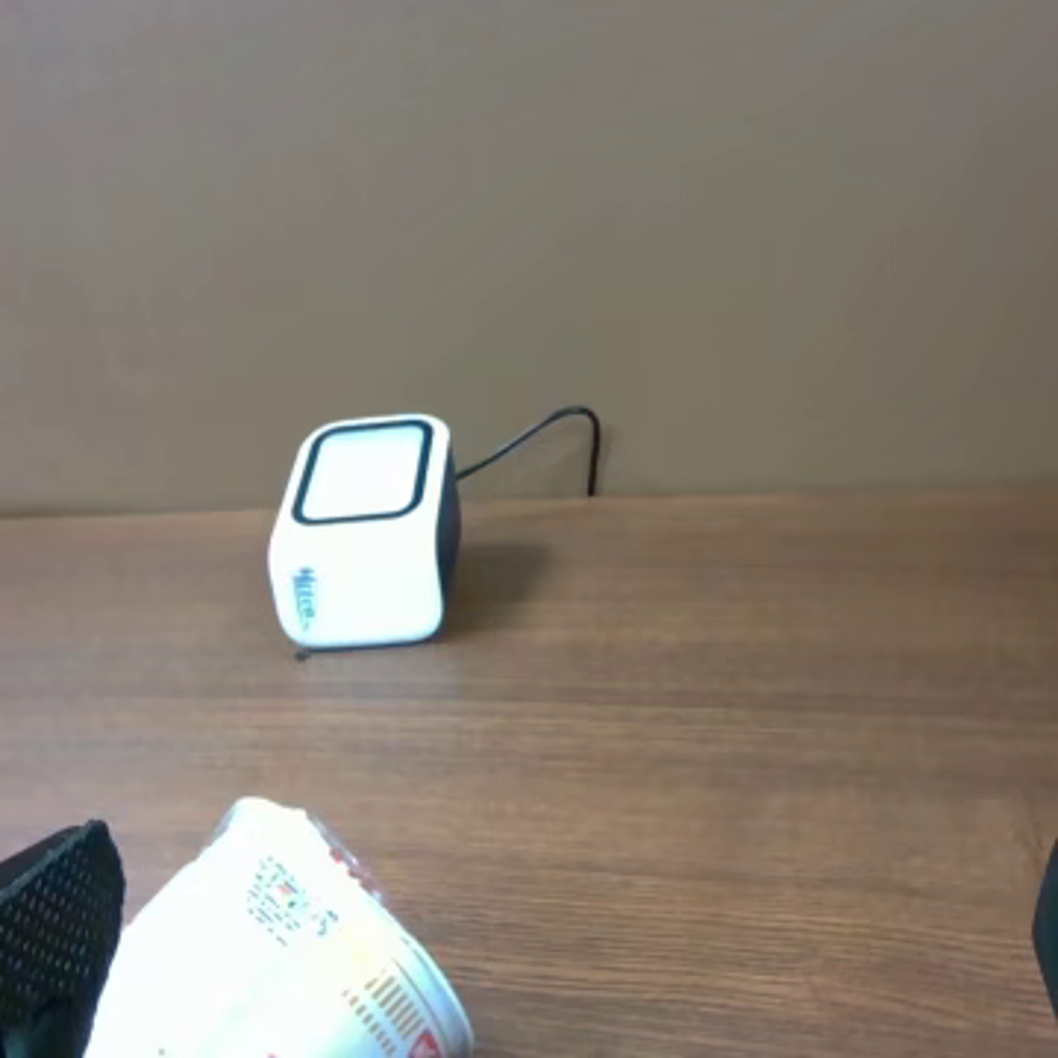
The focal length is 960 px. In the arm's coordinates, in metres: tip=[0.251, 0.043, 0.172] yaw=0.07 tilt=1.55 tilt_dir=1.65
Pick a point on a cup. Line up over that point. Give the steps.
Cup: pixel (280, 941)
Spot straight below the gripper: below the picture
Gap right in the picture: about -0.086 m
Gap up in the picture: about 0.093 m
Picture right, in the arm's axes = (cos(yaw), sin(yaw)) = (cos(0.07), sin(0.07)) = (0.998, 0.070)
Picture up, in the arm's axes = (-sin(yaw), cos(yaw)) = (-0.070, 0.998)
Move = gap right * picture right + gap up * picture up = -0.086 * (0.998, 0.070) + 0.093 * (-0.070, 0.998) = (-0.092, 0.087) m
Goal = tip + move = (0.251, 0.043) + (-0.092, 0.087) = (0.159, 0.130) m
Distance to move = sqrt((-0.092)^2 + 0.087^2) = 0.127 m
Lined up before moving (within 0.02 m)? 0.127 >= 0.02, so no
